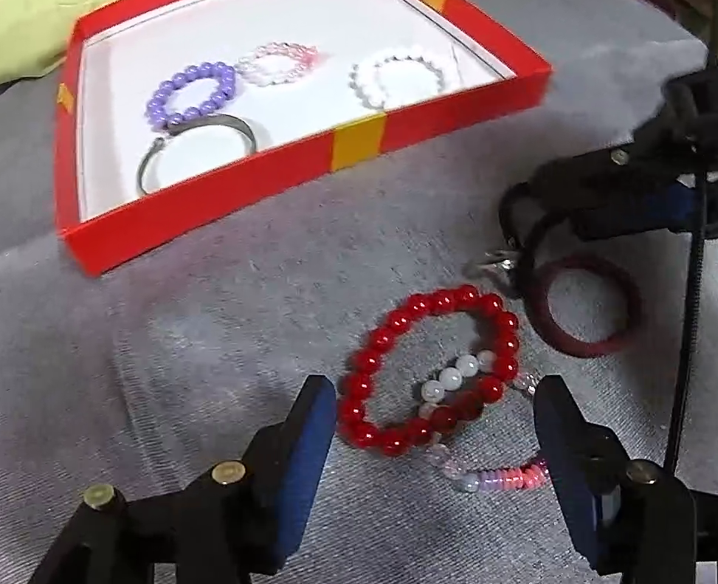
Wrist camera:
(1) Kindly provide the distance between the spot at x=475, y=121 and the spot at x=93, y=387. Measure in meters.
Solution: 0.227 m
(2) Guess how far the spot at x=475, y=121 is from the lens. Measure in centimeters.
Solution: 23.0 cm
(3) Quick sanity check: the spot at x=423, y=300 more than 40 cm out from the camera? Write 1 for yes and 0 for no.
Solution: 0
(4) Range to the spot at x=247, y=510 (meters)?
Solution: 0.075 m
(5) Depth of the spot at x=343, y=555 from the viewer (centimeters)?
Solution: 12.9 cm
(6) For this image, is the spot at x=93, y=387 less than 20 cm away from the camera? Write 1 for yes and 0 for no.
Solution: 1
